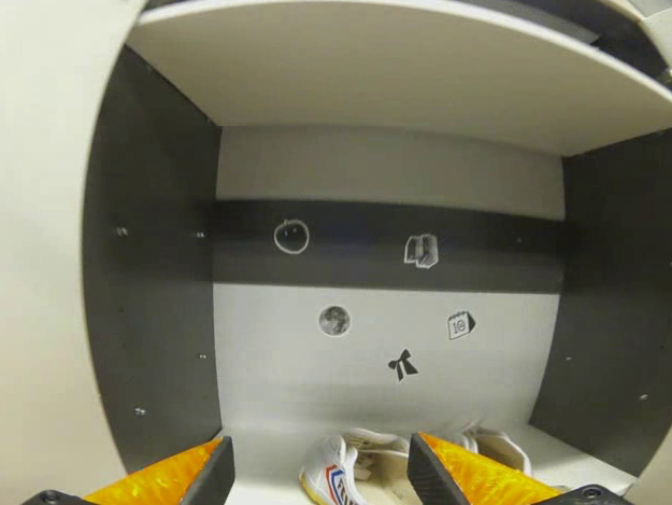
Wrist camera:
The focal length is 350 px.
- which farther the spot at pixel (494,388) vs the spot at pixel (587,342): The spot at pixel (494,388).
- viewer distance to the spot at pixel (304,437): 395 mm.
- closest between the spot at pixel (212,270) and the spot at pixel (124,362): The spot at pixel (124,362).
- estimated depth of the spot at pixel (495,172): 420 mm.
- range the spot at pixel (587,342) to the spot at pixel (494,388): 157 mm.
